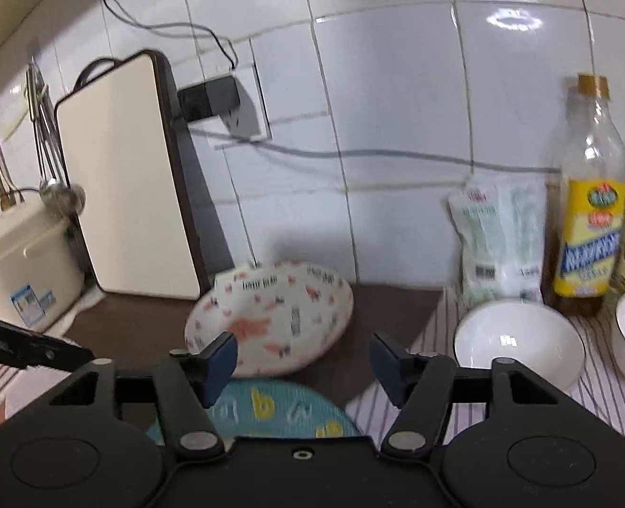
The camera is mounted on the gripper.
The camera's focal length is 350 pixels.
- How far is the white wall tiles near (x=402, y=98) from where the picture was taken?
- Approximately 0.334 m.
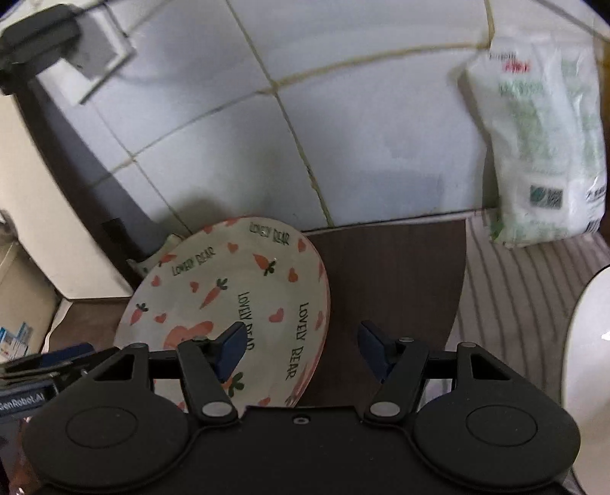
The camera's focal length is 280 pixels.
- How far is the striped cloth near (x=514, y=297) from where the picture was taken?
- Approximately 0.142 m.
